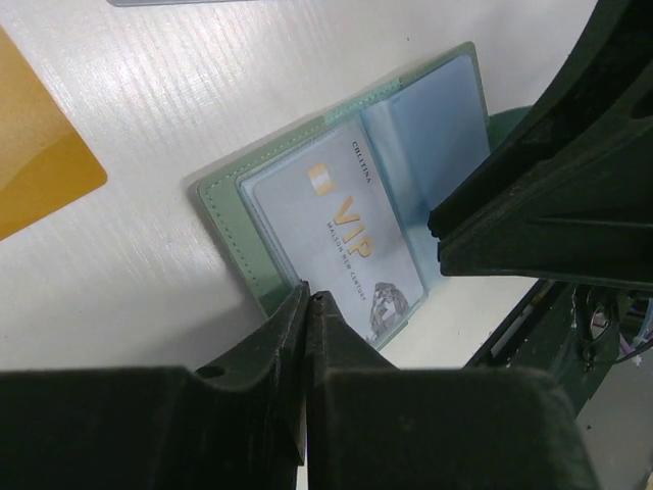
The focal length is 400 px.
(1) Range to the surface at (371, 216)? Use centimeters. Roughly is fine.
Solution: Approximately 17cm.
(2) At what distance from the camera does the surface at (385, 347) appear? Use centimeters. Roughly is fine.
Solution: Close to 20cm.
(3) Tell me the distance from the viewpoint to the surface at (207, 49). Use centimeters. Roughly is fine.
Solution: The depth is 13cm.
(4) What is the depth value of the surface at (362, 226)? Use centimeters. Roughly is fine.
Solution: About 17cm from the camera.
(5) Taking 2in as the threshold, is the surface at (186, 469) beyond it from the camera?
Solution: No.
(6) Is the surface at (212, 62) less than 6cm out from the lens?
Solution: No.
